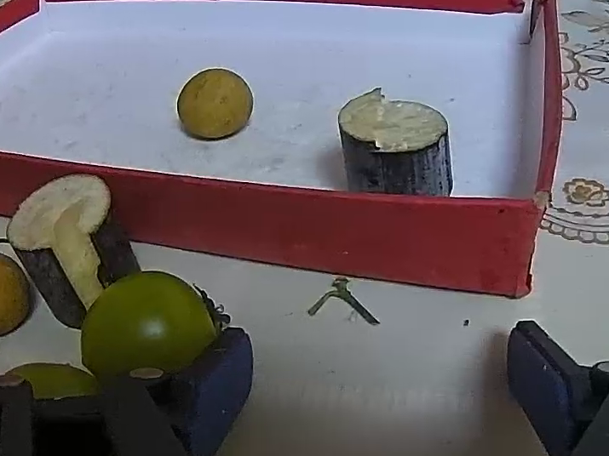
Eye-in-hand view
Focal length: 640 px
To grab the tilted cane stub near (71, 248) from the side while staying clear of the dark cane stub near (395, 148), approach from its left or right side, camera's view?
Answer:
left
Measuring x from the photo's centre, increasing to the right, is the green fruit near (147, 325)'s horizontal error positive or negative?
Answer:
negative
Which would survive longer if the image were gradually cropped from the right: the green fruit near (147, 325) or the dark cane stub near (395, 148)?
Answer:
the green fruit
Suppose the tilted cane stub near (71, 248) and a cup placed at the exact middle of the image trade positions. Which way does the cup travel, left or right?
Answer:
left
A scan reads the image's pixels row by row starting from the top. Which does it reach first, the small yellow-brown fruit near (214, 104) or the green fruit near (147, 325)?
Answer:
the small yellow-brown fruit
